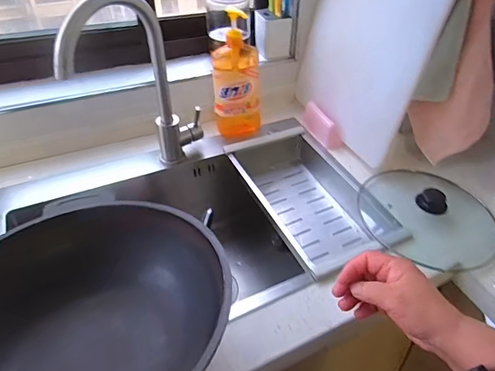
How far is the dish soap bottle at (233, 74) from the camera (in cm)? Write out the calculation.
Edge pixels: (232, 9), (238, 140)
Physical size ≈ 29.2 cm
Apparent size = sqrt((238 - 232)^2 + (140 - 9)^2) = 131 px
Focal length ≈ 400 px
Depth = focal length * physical size / apparent size = 400 * 29.2 / 131 = 89.2 cm
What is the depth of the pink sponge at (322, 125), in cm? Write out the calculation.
Edge pixels: (304, 108), (342, 146)
Physical size ≈ 12.8 cm
Apparent size = sqrt((342 - 304)^2 + (146 - 108)^2) = 54 px
Depth = focal length * physical size / apparent size = 400 * 12.8 / 54 = 94.8 cm
